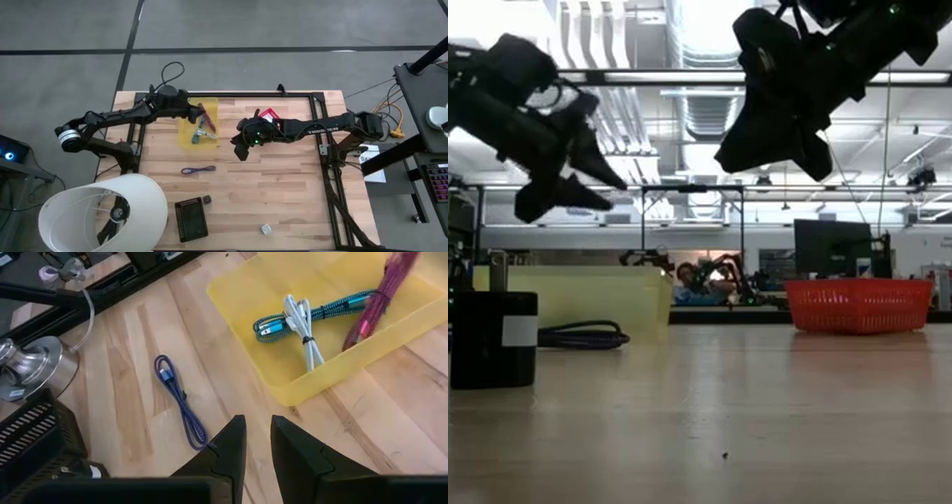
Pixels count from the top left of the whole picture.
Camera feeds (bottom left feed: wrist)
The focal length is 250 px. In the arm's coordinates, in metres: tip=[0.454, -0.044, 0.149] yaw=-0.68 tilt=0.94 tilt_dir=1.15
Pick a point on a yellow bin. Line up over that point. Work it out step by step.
Yellow bin: pixel (361, 365)
Going straight down, the gripper lands at: (303, 483)
Gap right in the image ~ 0.076 m
Gap up in the image ~ 0.113 m
Image right, in the arm's axes = (cos(yaw), sin(yaw)) = (cos(-0.68), sin(-0.68)) = (0.778, -0.629)
Image up, in the arm's axes = (-sin(yaw), cos(yaw)) = (0.629, 0.778)
Move = gap right * image right + gap up * image up = 0.076 * (0.778, -0.629) + 0.113 * (0.629, 0.778) = (0.130, 0.040) m
Target = tip + move = (0.454, -0.044) + (0.130, 0.040) = (0.584, -0.004) m
Length of the move = sqrt(0.130**2 + 0.040**2) = 0.136 m
Lined up already (within 0.02 m)? 0.136 >= 0.02, so no
